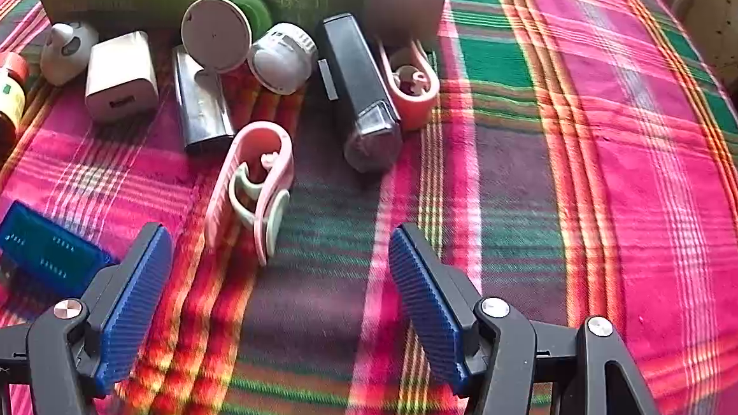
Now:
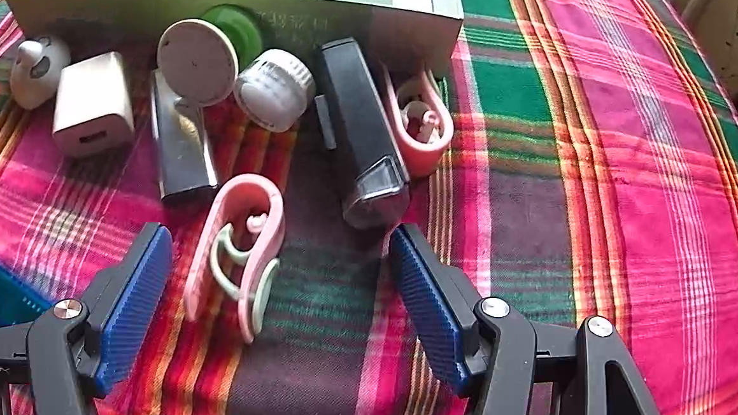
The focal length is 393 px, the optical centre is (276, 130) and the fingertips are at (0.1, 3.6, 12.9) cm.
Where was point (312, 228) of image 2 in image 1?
[317, 170]
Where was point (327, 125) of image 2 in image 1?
[329, 81]
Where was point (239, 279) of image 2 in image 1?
[253, 207]
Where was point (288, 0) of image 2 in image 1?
out of view
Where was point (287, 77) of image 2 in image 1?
[294, 44]
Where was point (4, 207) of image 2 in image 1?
[34, 167]
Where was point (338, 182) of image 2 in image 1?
[339, 128]
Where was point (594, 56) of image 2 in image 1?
[575, 35]
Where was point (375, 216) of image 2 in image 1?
[372, 160]
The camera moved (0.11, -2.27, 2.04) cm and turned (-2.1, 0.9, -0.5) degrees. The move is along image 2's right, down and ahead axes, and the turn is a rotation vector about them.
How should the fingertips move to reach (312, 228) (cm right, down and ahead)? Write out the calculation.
In image 1: (317, 170)
Lens distortion: small
With the camera's turn undone = (317, 170) rotated by (2.1, -0.9, 0.5) degrees = (310, 156)
Parallax in y = 156 − 228 = -72 px
Pixels from centre = 156 − 130 = 26 px
Depth = (focal length × move down − pixels from centre × move ahead) ÷ parallax = (393 × (-2.27) − 26 × 2.04) ÷ (-72) = (-892.11 − 53.04) ÷ (-72) = -945.15 ÷ (-72) = 13.1 cm
Right of the camera = (x − centre x) × depth ÷ focal length = (312 − 276) × 13.1 ÷ 393 = 1.2 cm
Down from the camera = (y − centre y) × depth ÷ focal length = (228 − 130) × 13.1 ÷ 393 = 3.3 cm
Offset = (right, down, depth) − fingertips = (1.2, 3.3, 13.1) − (0.1, 3.6, 12.9) = (1.1, -0.3, 0.2) cm
Would closing now pinch that exact spot? yes
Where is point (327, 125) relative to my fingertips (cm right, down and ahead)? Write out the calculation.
In image 1: (329, 81)
Lens distortion: small
With the camera's turn undone = (329, 81) rotated by (2.1, -0.9, 0.5) degrees = (323, 67)
Parallax in y = 67 − 125 = -58 px
Pixels from centre = 67 − 130 = -63 px
Depth = (focal length × move down − pixels from centre × move ahead) ÷ parallax = (393 × (-2.27) − (-63) × 2.04) ÷ (-58) = (-892.11 − (-128.52)) ÷ (-58) = -763.59 ÷ (-58) = 13.2 cm
Right of the camera = (x − centre x) × depth ÷ focal length = (327 − 276) × 13.2 ÷ 393 = 1.7 cm
Down from the camera = (y − centre y) × depth ÷ focal length = (125 − 130) × 13.2 ÷ 393 = -0.2 cm
Offset = (right, down, depth) − fingertips = (1.7, -0.2, 13.2) − (0.1, 3.6, 12.9) = (1.6, -3.8, 0.3) cm
Would closing now pinch that exact spot? no
